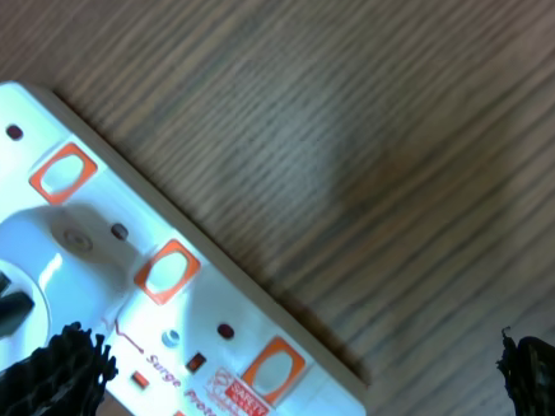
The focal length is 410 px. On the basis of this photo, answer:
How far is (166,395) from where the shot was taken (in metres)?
0.163

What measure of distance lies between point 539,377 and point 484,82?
11.4 cm

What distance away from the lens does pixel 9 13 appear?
187 mm

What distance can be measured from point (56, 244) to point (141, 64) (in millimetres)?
86

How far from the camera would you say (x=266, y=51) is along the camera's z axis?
6.61 inches

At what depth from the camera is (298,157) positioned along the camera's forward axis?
0.169 metres

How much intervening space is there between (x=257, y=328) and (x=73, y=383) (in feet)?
0.264

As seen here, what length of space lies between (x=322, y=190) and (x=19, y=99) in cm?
12.2

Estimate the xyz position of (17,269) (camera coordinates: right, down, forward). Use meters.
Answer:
(-0.076, 0.018, 0.128)

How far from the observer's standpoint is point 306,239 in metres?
0.172

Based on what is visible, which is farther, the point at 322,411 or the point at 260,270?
the point at 260,270

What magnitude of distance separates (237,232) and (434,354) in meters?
0.097

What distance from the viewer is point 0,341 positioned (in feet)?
0.432

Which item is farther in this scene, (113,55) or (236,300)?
(113,55)

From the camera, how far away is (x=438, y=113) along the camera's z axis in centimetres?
15.7

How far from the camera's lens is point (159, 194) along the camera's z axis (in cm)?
17.8

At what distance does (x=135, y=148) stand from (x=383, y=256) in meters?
0.114

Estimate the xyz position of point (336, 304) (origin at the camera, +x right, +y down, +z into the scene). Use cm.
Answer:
(2.5, 4.0, 17.2)

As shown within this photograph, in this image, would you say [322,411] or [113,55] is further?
[113,55]

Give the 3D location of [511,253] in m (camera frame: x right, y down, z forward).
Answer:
(0.093, 0.018, 0.157)

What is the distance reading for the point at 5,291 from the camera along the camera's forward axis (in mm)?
131
